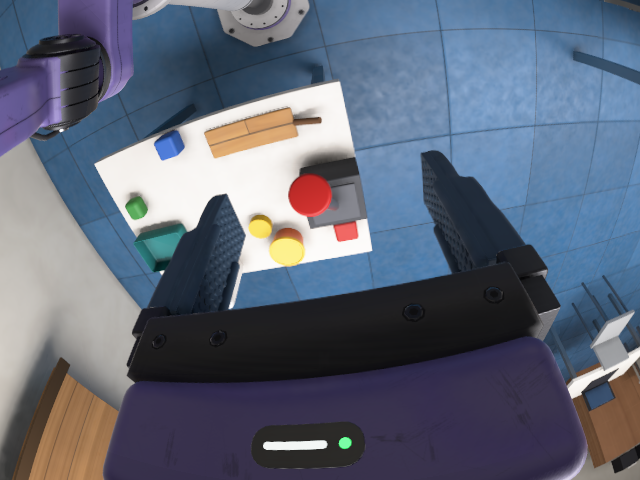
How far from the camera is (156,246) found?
916 mm

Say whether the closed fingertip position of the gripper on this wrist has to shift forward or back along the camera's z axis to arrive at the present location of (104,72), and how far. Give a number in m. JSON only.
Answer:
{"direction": "forward", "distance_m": 0.068}

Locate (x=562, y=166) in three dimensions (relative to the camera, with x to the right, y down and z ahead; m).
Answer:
(1.409, -0.427, 1.405)

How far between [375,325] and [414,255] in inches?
72.60

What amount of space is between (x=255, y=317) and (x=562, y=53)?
5.900ft

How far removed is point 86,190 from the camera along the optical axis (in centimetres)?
150.9

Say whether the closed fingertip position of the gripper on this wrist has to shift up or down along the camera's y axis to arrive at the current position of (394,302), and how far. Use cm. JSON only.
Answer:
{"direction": "down", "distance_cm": 3.5}

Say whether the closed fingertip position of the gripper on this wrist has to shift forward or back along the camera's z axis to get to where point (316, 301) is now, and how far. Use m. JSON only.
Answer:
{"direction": "back", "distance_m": 0.083}

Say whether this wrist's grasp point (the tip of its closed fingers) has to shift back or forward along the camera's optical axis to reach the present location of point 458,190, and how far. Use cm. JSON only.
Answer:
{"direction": "back", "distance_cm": 4.7}

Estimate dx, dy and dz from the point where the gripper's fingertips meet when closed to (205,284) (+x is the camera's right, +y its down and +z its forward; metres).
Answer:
(-0.047, 0.039, -0.038)

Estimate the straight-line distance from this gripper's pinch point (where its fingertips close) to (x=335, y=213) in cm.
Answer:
56.7

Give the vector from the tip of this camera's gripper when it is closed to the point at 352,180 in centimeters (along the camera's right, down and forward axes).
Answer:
(6.8, -10.8, 52.1)

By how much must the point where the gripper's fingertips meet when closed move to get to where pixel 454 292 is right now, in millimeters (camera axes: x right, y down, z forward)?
(25, 33, -91)

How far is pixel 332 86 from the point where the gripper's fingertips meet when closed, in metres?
0.58

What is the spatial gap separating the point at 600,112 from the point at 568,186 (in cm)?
51.2

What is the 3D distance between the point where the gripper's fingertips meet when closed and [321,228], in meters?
0.72

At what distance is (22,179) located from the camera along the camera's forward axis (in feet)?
3.98

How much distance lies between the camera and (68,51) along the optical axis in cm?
17.2

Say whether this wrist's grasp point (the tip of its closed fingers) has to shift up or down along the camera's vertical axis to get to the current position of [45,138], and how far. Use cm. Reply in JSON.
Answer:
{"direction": "up", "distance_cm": 7.5}

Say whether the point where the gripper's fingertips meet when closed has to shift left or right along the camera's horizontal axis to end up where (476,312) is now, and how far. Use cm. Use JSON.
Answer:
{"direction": "right", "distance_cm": 2.8}
